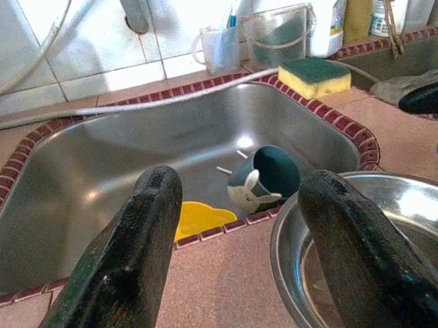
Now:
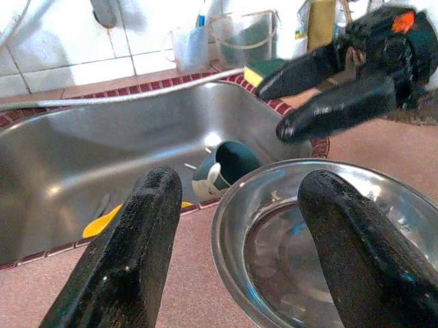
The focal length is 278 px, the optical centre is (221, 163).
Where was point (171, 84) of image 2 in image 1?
[202, 87]
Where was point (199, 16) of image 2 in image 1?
[230, 16]
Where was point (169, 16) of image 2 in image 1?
[199, 18]
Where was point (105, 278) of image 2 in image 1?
on the gripper
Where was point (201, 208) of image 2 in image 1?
[249, 223]
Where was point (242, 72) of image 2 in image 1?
[276, 73]
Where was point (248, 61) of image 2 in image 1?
[282, 61]
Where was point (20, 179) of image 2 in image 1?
[61, 186]
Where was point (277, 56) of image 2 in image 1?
[311, 53]
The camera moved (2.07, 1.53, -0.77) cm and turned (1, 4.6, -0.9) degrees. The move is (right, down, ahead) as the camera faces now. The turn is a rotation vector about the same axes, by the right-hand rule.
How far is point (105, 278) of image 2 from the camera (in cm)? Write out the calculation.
Match in image 1: it moves with the camera, so can't triangulate
Depth by eye ~ 5.6 cm
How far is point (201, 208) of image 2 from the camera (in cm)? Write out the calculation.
Match in image 1: (249, 223)
Lens distortion: small
Without the rotation = (249, 223) rotated by (-1, -4.6, 0.9) degrees = (226, 228)
Parallax in x = 226 - 201 = 25 px
Pixels from centre = 226 - 221 = 5 px
Depth = (focal length * move right - pixels from centre * move ahead) / parallax = (278 * 2.07 - 5 * (-0.77)) / 25 = (575.46 - (-3.85)) / 25 = 579.31 / 25 = 23.2 cm
